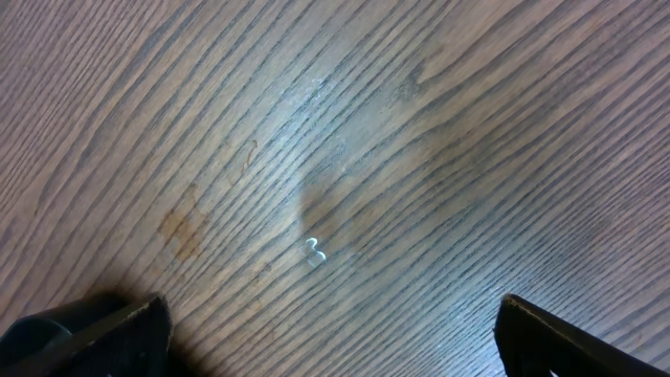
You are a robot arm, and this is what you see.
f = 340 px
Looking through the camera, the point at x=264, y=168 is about 19 centimetres away.
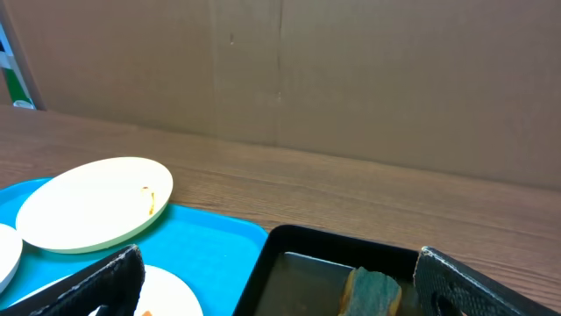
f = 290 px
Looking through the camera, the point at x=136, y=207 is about 40 centimetres away.
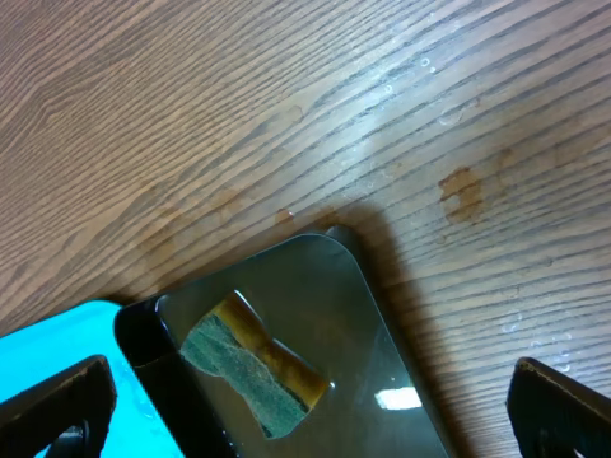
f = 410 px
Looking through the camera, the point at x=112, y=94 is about 28 centimetres away.
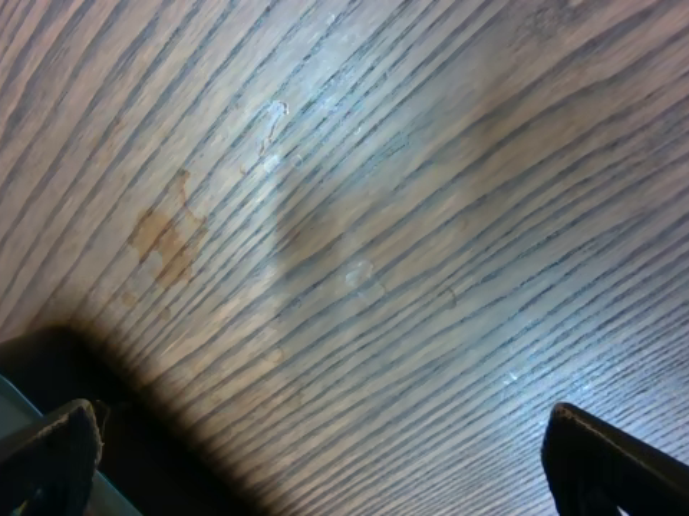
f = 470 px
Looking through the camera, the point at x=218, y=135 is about 16 centimetres away.
